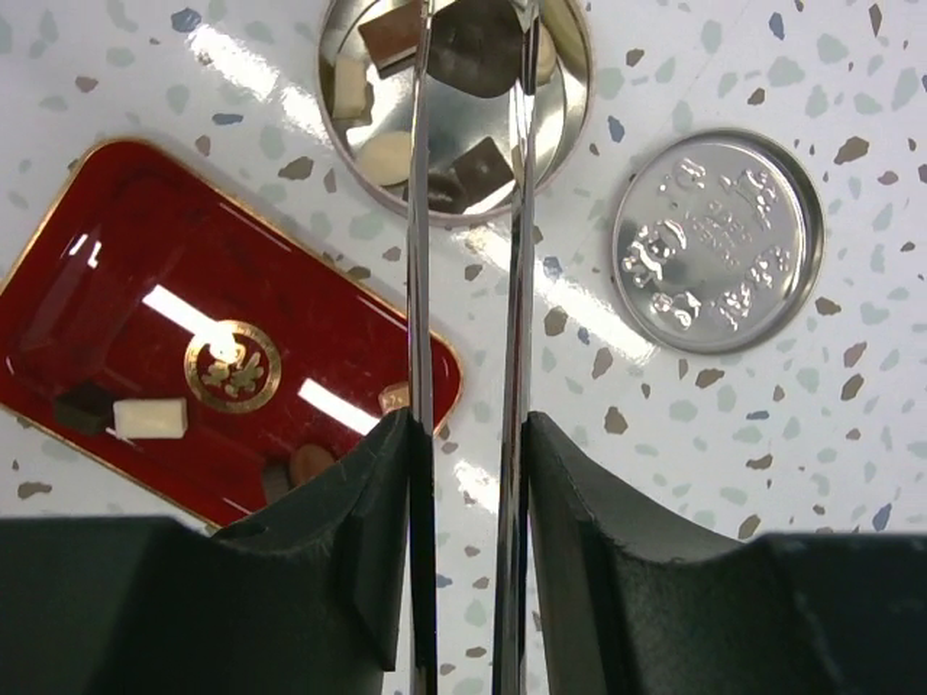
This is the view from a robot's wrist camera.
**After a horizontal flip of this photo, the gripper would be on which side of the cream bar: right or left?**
Left

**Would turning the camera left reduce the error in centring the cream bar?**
Yes

